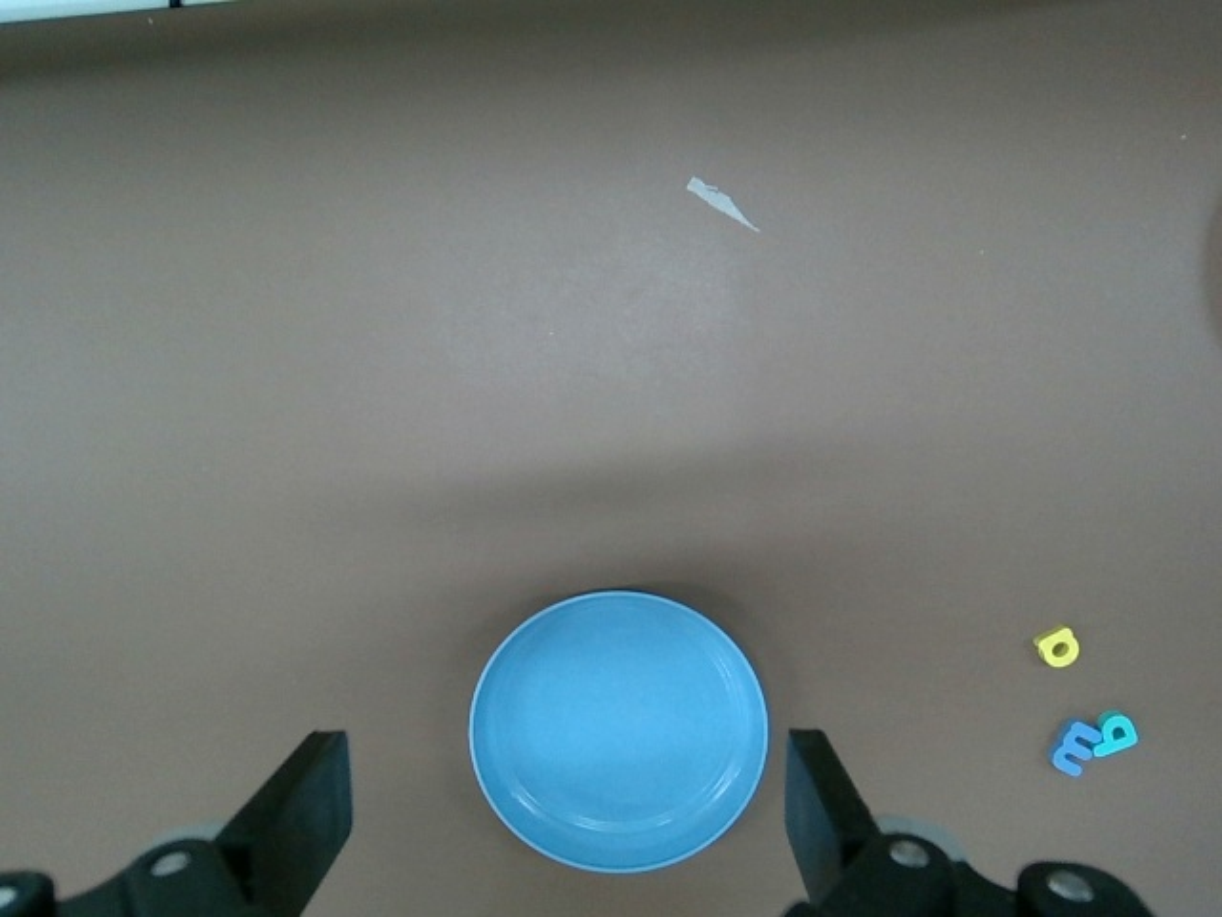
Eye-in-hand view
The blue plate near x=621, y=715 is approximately 8 in in width.
